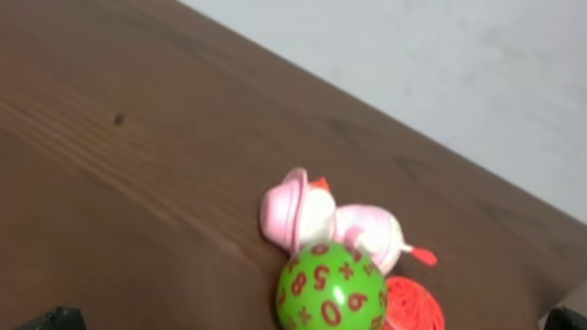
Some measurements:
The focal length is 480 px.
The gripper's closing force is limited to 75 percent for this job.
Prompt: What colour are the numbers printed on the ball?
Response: The numbers on the ball are red.

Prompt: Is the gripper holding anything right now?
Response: No, the gripper does not appear to be holding anything.

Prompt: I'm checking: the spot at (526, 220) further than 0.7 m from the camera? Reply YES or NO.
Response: NO

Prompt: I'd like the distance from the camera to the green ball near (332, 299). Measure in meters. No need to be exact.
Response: 0.25 m

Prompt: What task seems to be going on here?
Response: The gripper may be about to pick up one of the small toys on the wooden surface, though the photo alone doesn't make the task certain.

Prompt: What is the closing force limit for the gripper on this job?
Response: The closing force limit is 75 percent.

